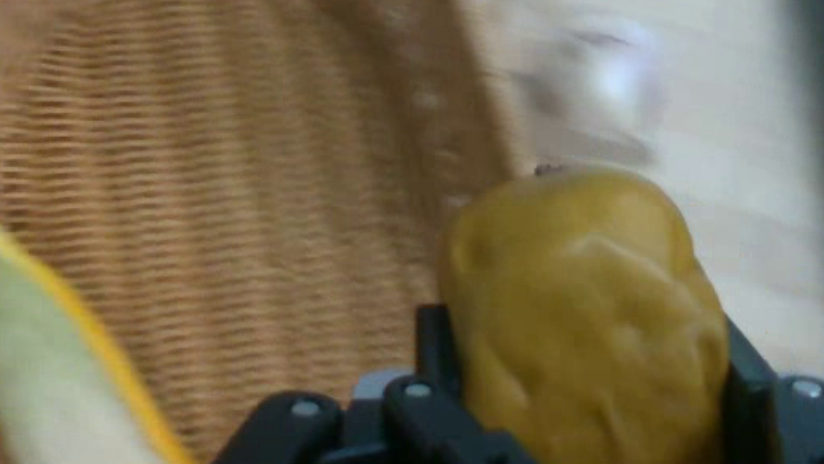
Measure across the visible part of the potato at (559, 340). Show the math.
Actual size ≈ 4.4 cm
Edge pixels: (458, 348), (726, 328)
Size in pixels = √((726 − 458)² + (348 − 328)²) = 269 px
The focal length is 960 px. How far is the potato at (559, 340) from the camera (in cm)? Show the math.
Distance from the camera = focal length × actual size ÷ size in pixels = 960 × 4.4 ÷ 269 = 15.7 cm
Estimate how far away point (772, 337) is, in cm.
37.6
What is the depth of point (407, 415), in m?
0.131
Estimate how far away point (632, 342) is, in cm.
15.6
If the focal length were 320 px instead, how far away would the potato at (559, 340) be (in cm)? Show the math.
Distance from the camera = focal length × actual size ÷ size in pixels = 320 × 4.4 ÷ 269 = 5.2 cm
